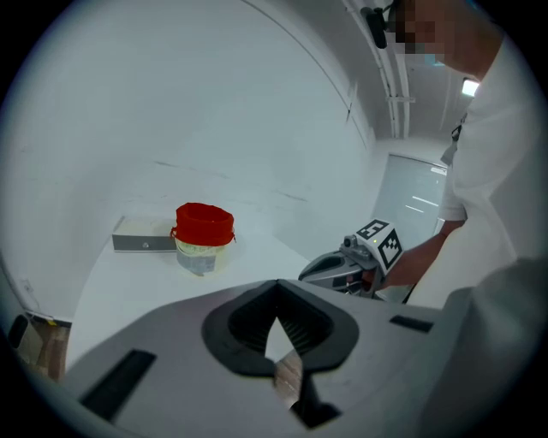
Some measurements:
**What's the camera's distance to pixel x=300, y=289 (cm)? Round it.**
About 9 cm.

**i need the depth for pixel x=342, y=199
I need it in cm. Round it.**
About 147 cm.

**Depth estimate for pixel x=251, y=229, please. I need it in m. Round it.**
About 0.78 m.

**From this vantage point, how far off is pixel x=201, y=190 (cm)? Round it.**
About 53 cm.

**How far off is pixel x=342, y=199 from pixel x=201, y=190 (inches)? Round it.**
About 58 in.

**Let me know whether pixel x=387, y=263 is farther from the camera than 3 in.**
Yes.

